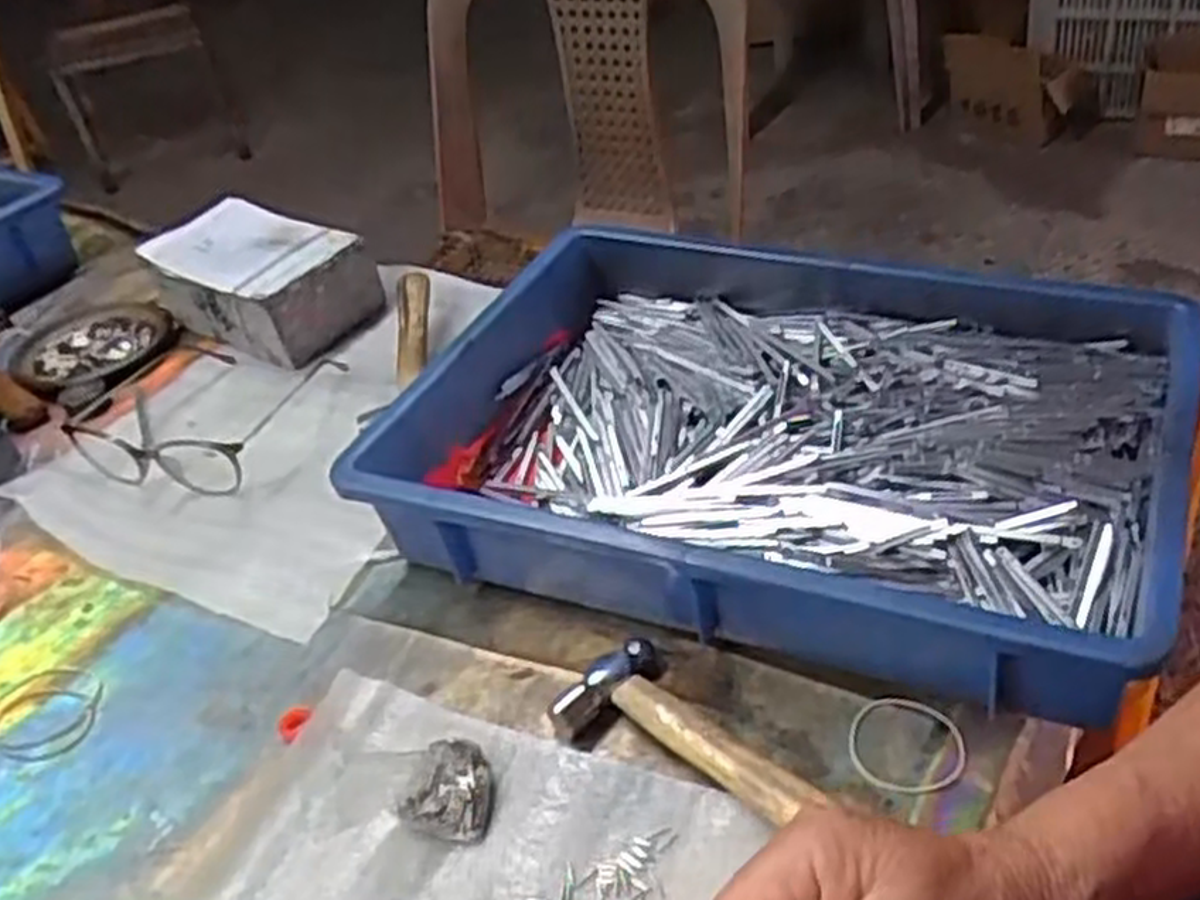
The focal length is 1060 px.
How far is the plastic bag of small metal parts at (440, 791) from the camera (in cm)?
49.3
